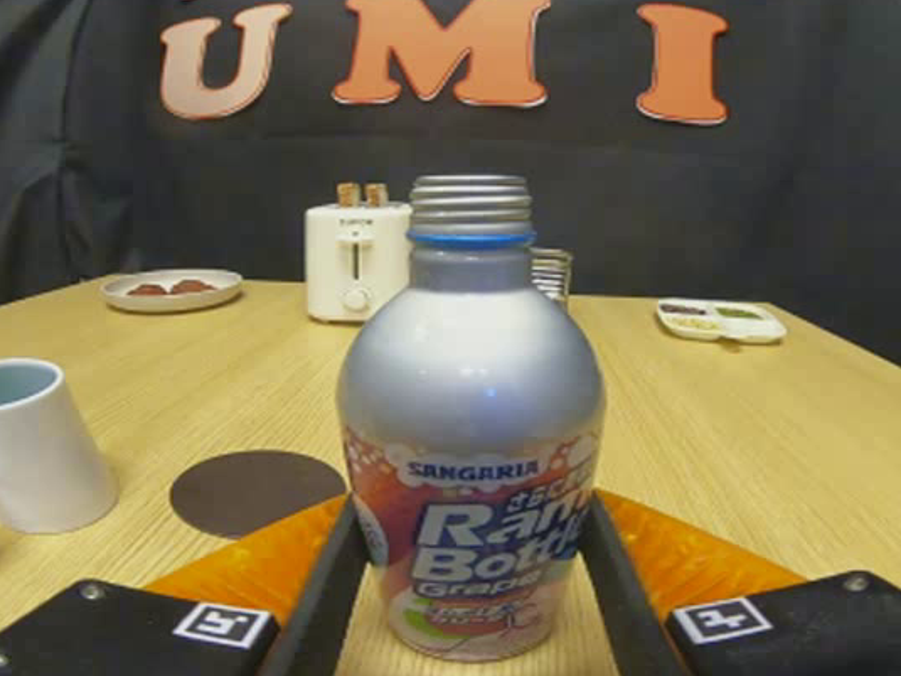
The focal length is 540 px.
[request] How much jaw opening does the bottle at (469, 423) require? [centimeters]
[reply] 6.0 centimeters
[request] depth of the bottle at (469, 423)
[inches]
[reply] 4.3 inches
